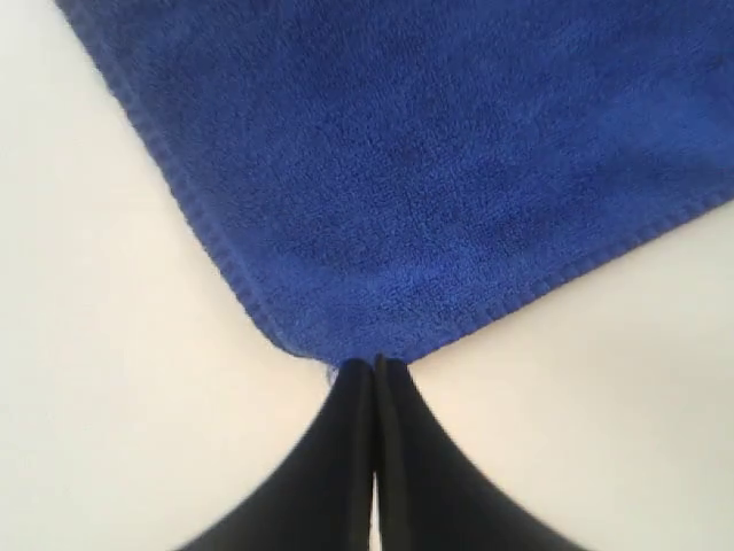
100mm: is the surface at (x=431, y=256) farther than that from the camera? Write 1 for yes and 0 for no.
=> 1
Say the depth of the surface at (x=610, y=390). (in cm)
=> 18cm, roughly.
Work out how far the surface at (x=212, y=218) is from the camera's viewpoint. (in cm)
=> Roughly 17cm.
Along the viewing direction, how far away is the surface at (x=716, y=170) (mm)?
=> Roughly 162mm from the viewpoint.
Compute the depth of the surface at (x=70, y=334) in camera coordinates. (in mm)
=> Looks like 189mm.
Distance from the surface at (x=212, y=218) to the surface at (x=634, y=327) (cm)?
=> ~13cm
